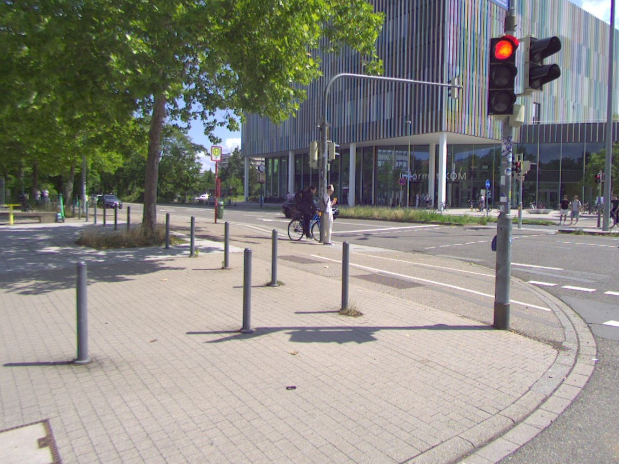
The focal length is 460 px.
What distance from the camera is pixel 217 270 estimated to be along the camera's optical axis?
26.9 ft

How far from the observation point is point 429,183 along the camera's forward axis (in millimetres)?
58338

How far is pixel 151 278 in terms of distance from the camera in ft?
24.6

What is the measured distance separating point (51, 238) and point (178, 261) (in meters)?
5.64

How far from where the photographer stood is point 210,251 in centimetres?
1055

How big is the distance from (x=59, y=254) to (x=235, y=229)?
7.42m

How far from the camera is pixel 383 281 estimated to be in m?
7.77

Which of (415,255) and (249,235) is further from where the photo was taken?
(249,235)

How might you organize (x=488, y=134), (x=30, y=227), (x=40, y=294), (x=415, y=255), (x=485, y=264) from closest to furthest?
(x=40, y=294) → (x=485, y=264) → (x=415, y=255) → (x=30, y=227) → (x=488, y=134)

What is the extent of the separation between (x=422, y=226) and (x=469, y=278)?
47.5 ft

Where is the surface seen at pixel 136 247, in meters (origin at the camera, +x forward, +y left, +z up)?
(11.06, 4.10, -0.35)

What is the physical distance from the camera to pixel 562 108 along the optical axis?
6117 cm

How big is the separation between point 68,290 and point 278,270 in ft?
10.9

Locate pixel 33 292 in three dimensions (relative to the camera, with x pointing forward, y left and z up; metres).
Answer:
(6.52, 3.83, -0.80)

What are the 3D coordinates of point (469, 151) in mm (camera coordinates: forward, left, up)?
(57722, -20193, 9796)

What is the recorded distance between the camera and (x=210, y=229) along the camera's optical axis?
16.2 metres

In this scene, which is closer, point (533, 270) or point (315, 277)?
point (315, 277)

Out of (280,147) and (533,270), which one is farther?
(280,147)

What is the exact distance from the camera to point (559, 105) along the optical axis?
199 feet

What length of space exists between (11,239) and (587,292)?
13.3 metres

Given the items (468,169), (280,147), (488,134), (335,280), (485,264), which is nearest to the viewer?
(335,280)

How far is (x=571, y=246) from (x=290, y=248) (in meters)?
8.57

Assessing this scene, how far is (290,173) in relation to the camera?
7112 centimetres
